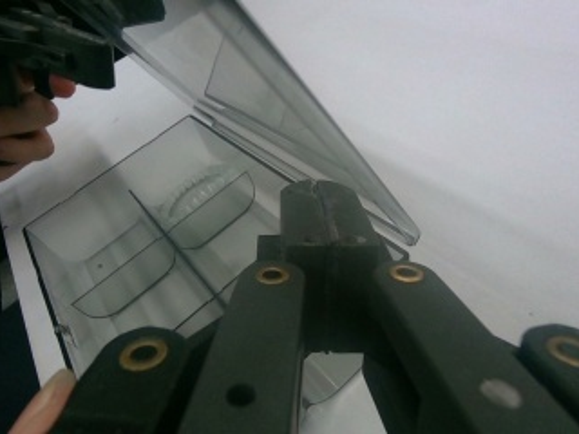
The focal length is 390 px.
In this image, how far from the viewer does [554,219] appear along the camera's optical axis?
18.2 centimetres

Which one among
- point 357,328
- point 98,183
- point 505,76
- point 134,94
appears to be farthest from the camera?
point 134,94

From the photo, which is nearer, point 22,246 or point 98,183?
point 98,183

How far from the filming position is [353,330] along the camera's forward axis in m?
0.084

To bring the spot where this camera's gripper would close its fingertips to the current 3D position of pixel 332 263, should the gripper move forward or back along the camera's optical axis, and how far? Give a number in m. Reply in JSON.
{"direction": "back", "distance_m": 0.029}

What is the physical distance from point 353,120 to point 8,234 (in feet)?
0.931

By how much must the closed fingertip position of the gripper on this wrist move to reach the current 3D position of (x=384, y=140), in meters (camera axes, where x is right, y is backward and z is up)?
(0.053, -0.141, 0.056)

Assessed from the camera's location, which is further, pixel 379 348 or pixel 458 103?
pixel 458 103

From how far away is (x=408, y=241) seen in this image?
195 mm

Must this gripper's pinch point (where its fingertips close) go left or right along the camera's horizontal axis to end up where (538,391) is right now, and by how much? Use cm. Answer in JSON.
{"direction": "right", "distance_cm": 2.2}

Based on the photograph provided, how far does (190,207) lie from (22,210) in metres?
0.171

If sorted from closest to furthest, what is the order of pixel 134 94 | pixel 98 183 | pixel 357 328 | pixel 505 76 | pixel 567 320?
1. pixel 357 328
2. pixel 567 320
3. pixel 98 183
4. pixel 505 76
5. pixel 134 94

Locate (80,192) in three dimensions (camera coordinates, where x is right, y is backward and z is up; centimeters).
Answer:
(-12.5, -23.4, 1.5)

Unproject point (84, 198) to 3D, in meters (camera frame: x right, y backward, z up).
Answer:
(-0.125, -0.237, 0.011)

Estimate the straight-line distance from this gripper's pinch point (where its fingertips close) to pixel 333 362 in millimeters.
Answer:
78

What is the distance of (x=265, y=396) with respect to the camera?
48 mm

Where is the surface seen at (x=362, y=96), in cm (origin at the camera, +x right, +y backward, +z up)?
(5.5, -29.3, 9.0)

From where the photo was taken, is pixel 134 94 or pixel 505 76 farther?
pixel 134 94

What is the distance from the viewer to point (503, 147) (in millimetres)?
221

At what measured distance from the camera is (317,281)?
8.4 cm

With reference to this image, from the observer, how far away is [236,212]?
245mm

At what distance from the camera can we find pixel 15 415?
11.85 inches

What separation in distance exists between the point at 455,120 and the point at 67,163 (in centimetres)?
32.4

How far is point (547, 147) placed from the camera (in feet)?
0.695

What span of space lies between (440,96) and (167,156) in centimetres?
18.8

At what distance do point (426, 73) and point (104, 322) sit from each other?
272 millimetres

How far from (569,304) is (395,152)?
0.123 m
